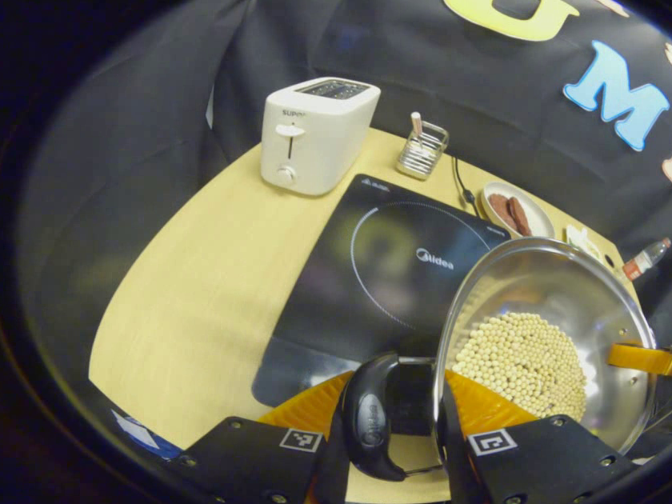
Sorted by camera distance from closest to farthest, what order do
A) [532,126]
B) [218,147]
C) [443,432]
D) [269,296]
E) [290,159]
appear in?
1. [443,432]
2. [269,296]
3. [290,159]
4. [532,126]
5. [218,147]

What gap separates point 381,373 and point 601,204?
0.76 metres

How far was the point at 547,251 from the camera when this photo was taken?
0.17 meters

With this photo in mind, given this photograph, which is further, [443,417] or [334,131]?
[334,131]

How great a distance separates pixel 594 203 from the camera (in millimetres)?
401

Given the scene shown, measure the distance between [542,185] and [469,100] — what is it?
29.9cm

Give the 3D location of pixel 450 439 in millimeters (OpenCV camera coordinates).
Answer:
(35, 79, 62)

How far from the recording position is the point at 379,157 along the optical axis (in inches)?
16.18

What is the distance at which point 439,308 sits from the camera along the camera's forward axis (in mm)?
207

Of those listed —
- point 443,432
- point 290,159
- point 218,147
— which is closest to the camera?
point 443,432

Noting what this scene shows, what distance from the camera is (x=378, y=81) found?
0.40 metres

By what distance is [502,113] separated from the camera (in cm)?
35.8

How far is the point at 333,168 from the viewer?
11.31 inches

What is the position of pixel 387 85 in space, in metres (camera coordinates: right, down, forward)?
(0.077, -0.376, 0.400)

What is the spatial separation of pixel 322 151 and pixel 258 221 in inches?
4.45

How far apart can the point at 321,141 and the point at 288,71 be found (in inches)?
14.55

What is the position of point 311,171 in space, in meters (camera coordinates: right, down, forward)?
(-0.032, -0.105, 0.285)

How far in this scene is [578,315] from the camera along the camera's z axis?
0.563 feet

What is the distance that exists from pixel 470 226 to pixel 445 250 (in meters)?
0.07

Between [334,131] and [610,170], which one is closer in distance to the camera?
[334,131]

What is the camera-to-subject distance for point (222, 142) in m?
0.61

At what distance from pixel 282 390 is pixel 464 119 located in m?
0.56
